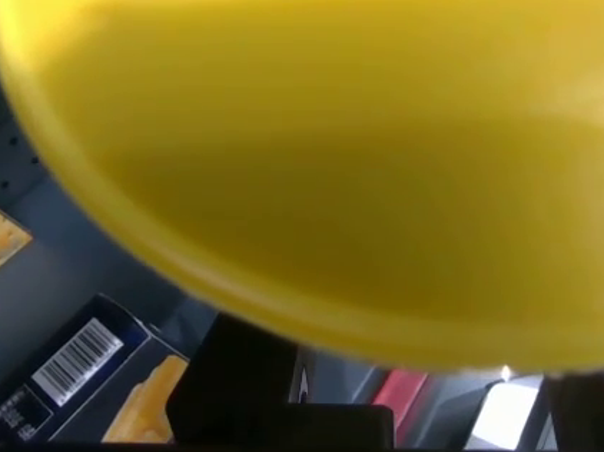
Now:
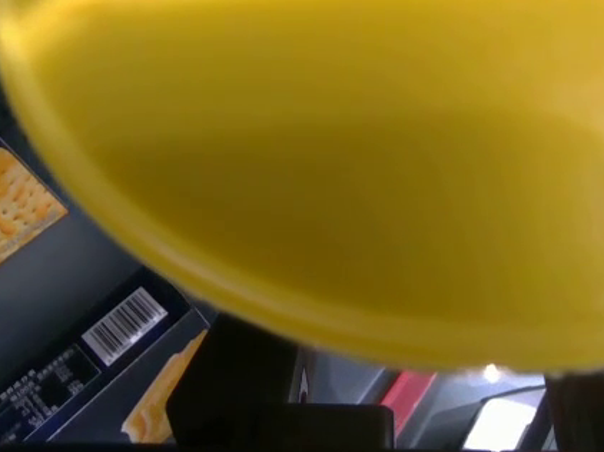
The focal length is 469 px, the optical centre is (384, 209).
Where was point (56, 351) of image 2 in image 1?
[4, 395]
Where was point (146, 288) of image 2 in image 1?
[100, 319]
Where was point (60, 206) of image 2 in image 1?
[23, 233]
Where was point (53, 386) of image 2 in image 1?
[2, 433]
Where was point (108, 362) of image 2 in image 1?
[60, 402]
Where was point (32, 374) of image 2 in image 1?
out of view
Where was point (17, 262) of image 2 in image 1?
out of view
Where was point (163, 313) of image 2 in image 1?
[119, 345]
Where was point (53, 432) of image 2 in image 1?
out of view
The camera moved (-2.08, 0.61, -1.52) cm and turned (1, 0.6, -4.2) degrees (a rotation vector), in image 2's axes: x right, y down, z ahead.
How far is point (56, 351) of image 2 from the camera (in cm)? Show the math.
In image 1: (4, 395)
Lens distortion: small
With the camera's turn undone = (4, 395) rotated by (-1, -0.6, 4.2) degrees = (-20, 377)
Parallax in x = -20 − 56 = -76 px
Pixels from centre = -20 − 384 = -404 px
Depth = (focal length × move right − pixels from centre × move ahead) / parallax = (469 × (-2.08) − (-404) × (-1.52)) / (-76) = (-975.52 − 614.08) / (-76) = -1589.6 / (-76) = 20.9 cm
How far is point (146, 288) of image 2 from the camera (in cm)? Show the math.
In image 1: (100, 319)
Lens distortion: small
With the camera's turn undone = (100, 319) rotated by (-1, -0.6, 4.2) degrees = (84, 307)
Parallax in x = 84 − 146 = -62 px
Pixels from centre = 84 − 384 = -300 px
Depth = (focal length × move right − pixels from centre × move ahead) / parallax = (469 × (-2.08) − (-300) × (-1.52)) / (-62) = (-975.52 − 456) / (-62) = -1431.52 / (-62) = 23.1 cm
